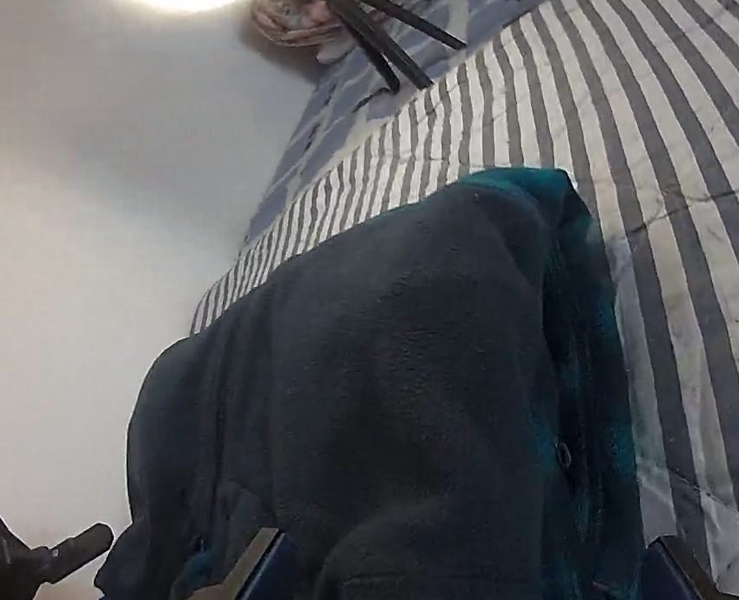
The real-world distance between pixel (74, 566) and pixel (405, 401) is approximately 11in.
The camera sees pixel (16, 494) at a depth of 20in.
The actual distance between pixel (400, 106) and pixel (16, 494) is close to 24in.
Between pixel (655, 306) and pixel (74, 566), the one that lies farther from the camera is pixel (74, 566).
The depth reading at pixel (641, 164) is 9in.
